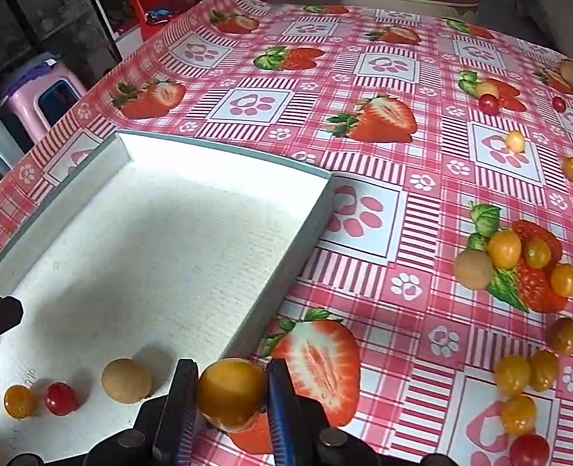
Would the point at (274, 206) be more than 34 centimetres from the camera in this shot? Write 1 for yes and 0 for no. 0
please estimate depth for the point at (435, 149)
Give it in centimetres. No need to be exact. Around 28 centimetres
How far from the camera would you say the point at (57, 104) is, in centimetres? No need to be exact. Around 115 centimetres
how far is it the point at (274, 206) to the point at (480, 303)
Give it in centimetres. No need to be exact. Around 15 centimetres
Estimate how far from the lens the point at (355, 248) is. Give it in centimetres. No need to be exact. Around 22 centimetres
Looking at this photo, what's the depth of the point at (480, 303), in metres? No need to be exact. Around 0.19 metres
